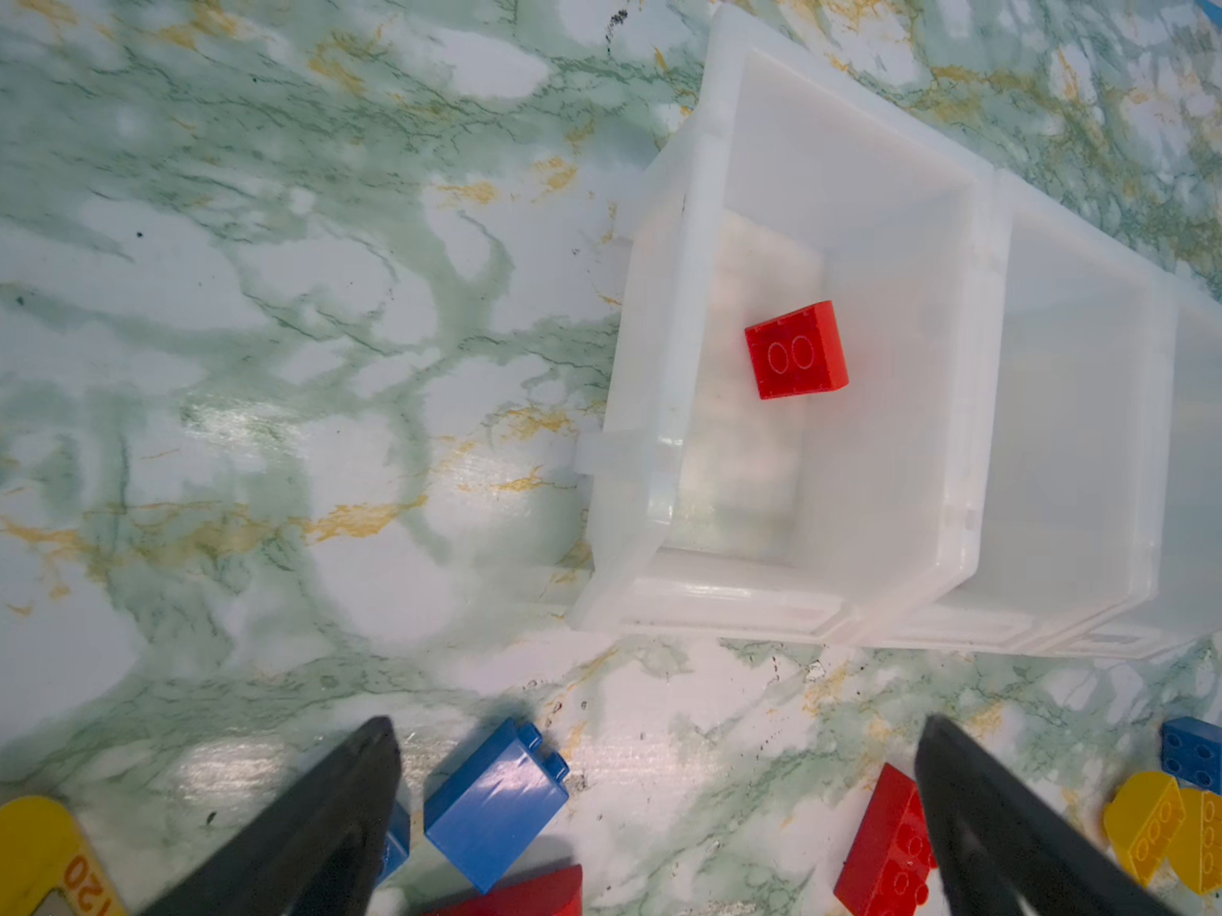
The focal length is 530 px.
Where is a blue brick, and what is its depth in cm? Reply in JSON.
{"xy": [1203, 752], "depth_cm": 36.5}
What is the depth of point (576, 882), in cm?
19.7
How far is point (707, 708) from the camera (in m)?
0.23
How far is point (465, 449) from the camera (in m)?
0.20
